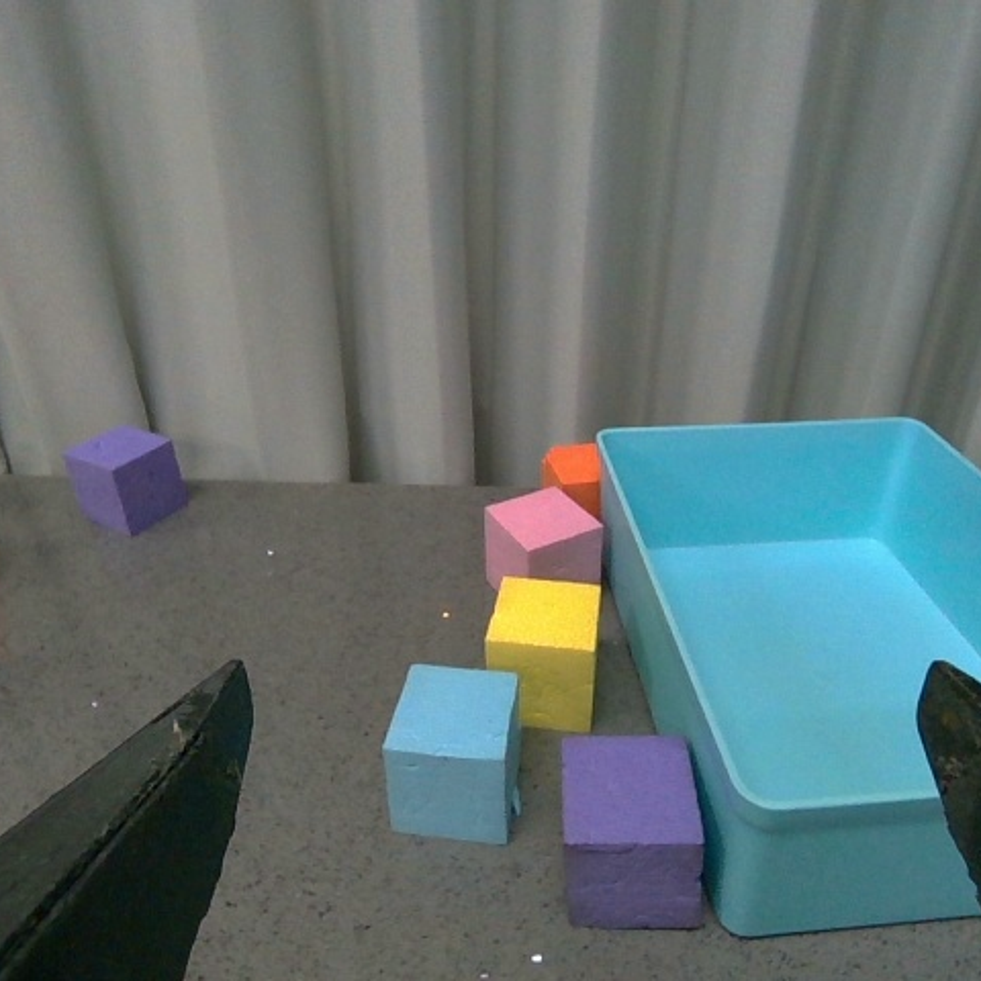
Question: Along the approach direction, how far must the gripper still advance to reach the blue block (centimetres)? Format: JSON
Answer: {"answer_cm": 19.0}

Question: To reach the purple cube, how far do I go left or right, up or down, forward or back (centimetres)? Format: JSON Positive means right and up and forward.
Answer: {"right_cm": 4.7, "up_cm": -21.8, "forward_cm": 14.8}

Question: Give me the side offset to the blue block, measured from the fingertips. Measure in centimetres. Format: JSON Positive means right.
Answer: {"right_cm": -3.0}

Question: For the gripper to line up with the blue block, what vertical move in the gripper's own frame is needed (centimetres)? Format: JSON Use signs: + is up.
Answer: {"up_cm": -22.0}

